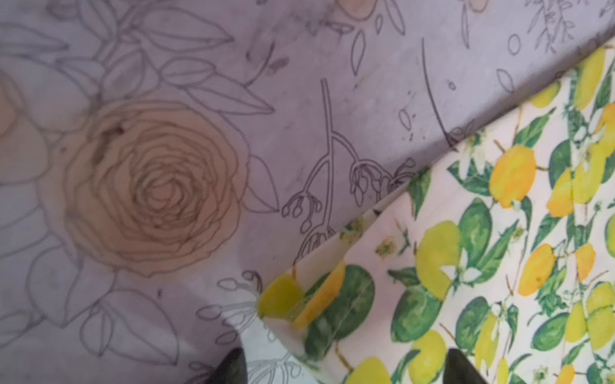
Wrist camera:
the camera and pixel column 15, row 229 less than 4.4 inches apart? yes
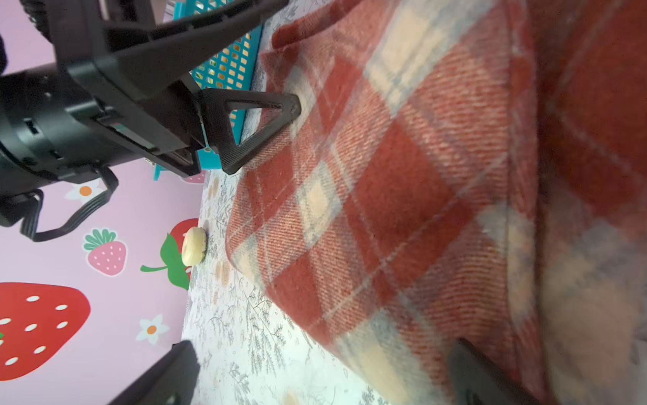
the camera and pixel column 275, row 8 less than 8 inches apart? yes
